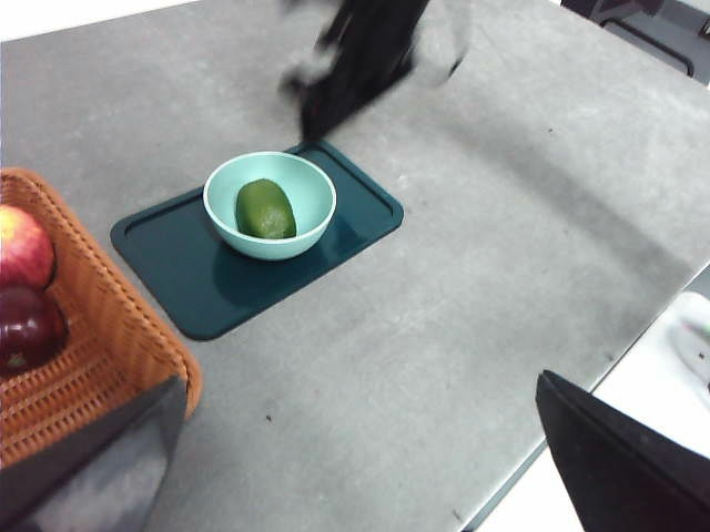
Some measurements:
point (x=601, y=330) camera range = 49.6 centimeters
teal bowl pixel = (x=320, y=201)
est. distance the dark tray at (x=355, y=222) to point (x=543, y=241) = 21.1 centimeters
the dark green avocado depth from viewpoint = 46.8 centimeters
